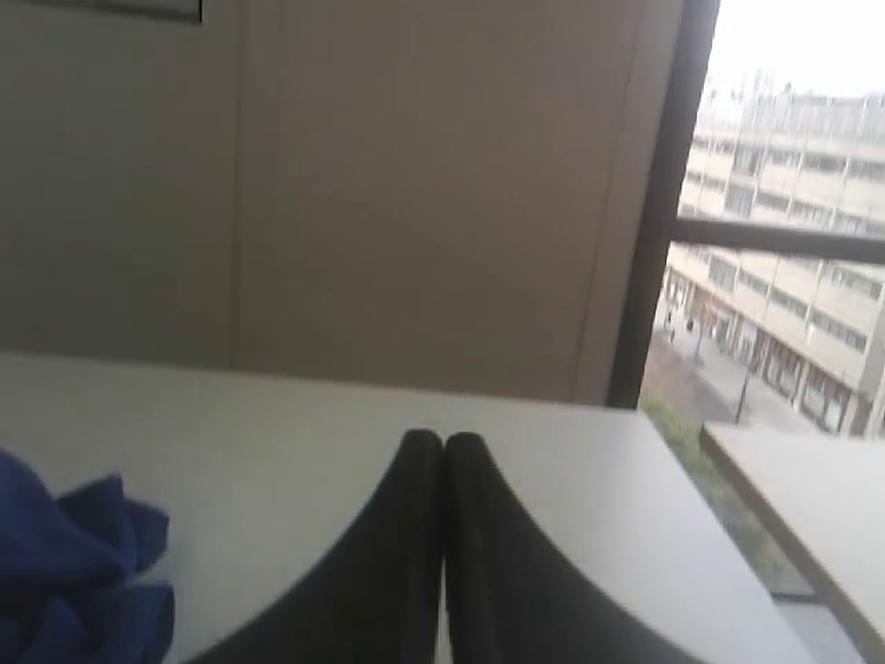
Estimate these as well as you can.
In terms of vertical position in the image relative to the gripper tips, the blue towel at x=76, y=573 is further down.
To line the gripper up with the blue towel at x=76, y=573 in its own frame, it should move 0.188 m to the left and 0.187 m down.
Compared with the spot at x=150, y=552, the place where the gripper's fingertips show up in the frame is higher.
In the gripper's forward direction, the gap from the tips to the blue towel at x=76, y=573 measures 0.189 m.
